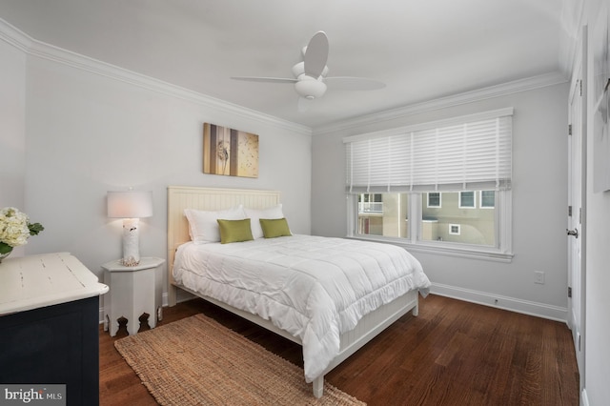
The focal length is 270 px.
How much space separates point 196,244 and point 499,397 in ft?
9.65

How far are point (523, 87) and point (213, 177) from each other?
12.8ft

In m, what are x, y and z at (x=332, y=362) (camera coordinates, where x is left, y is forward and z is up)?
(-0.18, 1.86, -1.08)

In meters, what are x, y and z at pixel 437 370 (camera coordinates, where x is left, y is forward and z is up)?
(-0.98, 2.03, -1.23)

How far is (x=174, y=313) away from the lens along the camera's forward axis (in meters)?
3.05

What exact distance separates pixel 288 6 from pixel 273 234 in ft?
8.34

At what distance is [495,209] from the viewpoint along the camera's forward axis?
332cm

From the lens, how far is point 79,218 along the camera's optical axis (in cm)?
268

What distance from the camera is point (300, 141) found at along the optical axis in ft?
16.6

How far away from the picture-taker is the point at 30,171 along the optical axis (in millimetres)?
2430

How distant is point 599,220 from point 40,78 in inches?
161

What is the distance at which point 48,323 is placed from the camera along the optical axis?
1.10 metres

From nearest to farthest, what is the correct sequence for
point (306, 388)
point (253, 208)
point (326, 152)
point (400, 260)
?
1. point (306, 388)
2. point (400, 260)
3. point (253, 208)
4. point (326, 152)

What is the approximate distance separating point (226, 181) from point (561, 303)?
13.7 ft

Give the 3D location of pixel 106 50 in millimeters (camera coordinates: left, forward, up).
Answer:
(1830, 2531, 1408)

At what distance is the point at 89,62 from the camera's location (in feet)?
8.84

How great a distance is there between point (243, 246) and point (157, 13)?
7.02ft

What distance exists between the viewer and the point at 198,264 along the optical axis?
2871mm

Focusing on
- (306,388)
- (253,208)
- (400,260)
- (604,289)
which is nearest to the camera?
(604,289)

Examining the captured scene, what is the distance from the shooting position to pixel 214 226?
331cm

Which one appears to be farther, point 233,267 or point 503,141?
point 503,141

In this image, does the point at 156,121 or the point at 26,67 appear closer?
the point at 26,67

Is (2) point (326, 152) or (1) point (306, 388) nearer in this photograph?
(1) point (306, 388)
